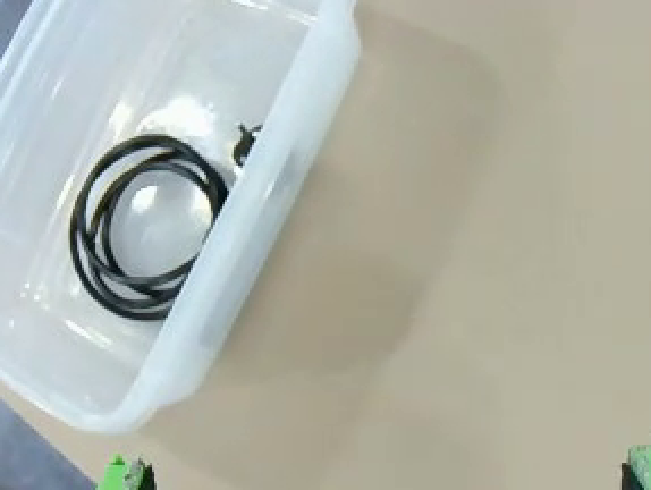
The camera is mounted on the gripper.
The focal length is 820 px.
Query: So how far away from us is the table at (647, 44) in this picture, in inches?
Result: approx. 20.3 inches
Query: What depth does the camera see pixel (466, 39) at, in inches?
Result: approx. 21.9 inches
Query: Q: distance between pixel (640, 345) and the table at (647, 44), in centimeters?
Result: approx. 20.3 centimeters
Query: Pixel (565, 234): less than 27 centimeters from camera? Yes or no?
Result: no
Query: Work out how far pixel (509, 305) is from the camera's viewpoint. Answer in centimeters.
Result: approx. 51.9 centimeters
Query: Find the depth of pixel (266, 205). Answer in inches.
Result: approx. 20.5 inches
